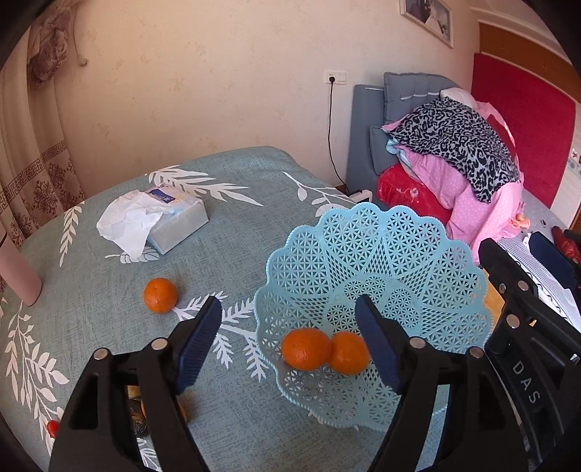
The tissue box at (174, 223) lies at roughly 274 millimeters from the camera.
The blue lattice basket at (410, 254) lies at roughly 224 millimeters from the camera.
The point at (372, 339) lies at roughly 85 millimeters from the camera.
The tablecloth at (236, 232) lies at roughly 309 millimeters from the camera.
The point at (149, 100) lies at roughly 734 millimeters from the camera.
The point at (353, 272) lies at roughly 239 millimeters from the camera.
